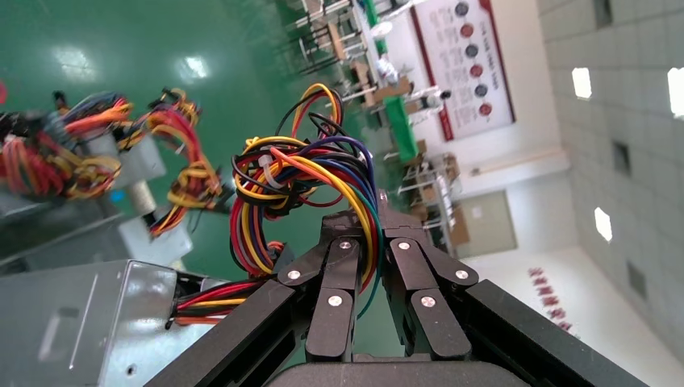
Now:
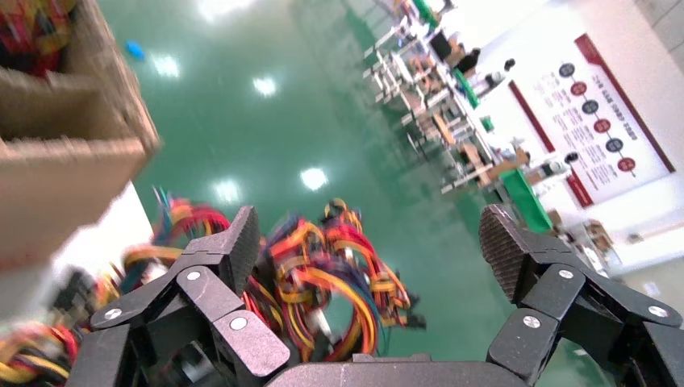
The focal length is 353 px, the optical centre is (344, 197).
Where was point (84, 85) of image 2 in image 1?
out of view
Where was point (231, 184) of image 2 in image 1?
[74, 54]
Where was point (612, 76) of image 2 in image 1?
[495, 25]
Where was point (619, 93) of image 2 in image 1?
[496, 43]
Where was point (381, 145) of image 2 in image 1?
[271, 45]
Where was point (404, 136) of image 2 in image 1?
[296, 40]
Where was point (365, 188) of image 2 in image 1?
[246, 89]
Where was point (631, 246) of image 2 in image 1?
[472, 178]
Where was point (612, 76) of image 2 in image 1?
[494, 26]
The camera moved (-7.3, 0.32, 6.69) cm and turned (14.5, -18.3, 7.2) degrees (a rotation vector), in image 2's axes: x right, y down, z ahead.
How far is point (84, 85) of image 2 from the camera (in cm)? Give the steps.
Match in image 1: out of view, so can't triangulate
Estimated depth: about 32.7 cm
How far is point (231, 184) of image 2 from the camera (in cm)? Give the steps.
Match in image 1: (74, 54)
Lens distortion: small
With the camera's turn undone = (74, 54) rotated by (-14.5, 18.3, -7.2) degrees = (223, 186)
Parallax in x = 223 - 231 = -8 px, too small to triangulate
Estimated depth: about 178.5 cm
